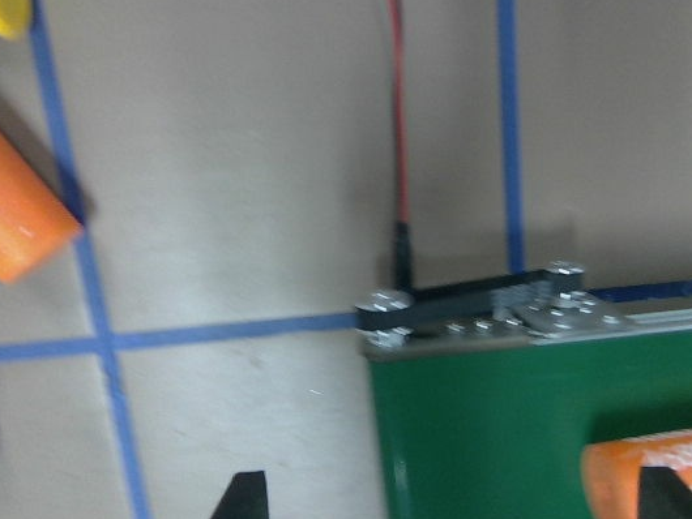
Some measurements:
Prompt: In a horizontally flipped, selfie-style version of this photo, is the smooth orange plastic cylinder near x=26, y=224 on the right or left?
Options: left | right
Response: right

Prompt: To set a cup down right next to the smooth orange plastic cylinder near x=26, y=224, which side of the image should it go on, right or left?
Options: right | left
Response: left

